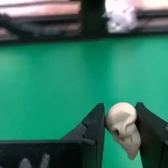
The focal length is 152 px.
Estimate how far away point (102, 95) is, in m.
0.26
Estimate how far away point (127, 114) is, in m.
0.09
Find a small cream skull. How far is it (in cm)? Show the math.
Location: (122, 127)
Edge pixels: (111, 133), (137, 129)
Apparent size = sqrt((137 - 111)^2 + (133 - 129)^2) = 26 px
Physical size: about 1.6 cm
Distance from the camera = focal length * physical size / apparent size = 152 * 1.6 / 26 = 9.4 cm
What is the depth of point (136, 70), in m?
0.28
